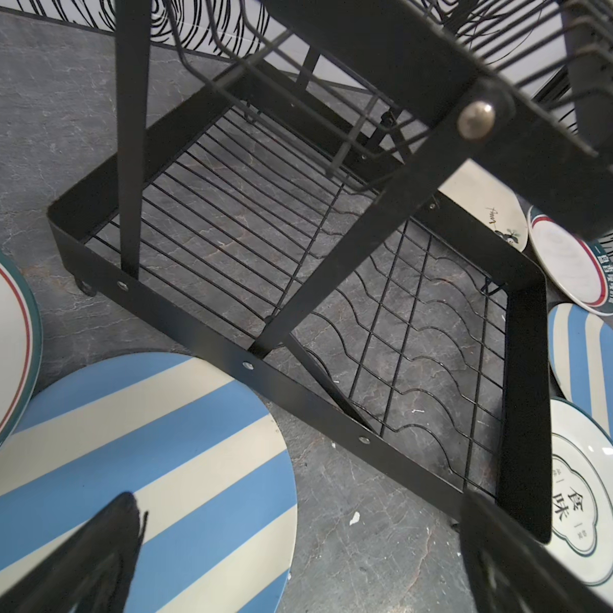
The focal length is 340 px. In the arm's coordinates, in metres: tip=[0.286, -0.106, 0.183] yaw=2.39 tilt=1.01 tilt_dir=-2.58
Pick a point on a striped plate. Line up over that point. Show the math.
Striped plate: pixel (149, 426)
Where the gripper would land: (204, 510)
Error right in the image ≈ -0.046 m
Error up in the image ≈ 0.050 m
Image right, in the arm's axes = (cos(yaw), sin(yaw)) = (cos(2.39), sin(2.39)) = (-0.731, 0.683)
Image up, in the arm's axes = (-sin(yaw), cos(yaw)) = (-0.683, -0.731)
Move = error right · image right + error up · image up = -0.046 · (-0.731, 0.683) + 0.050 · (-0.683, -0.731) = (-0.001, -0.068) m
New position = tip + move = (0.286, -0.106) + (-0.001, -0.068) = (0.285, -0.174) m
Distance to move = √((-0.001)² + (-0.068)²) = 0.068 m
Already lined up (within 0.02 m)? 0.068 ≥ 0.02, so no
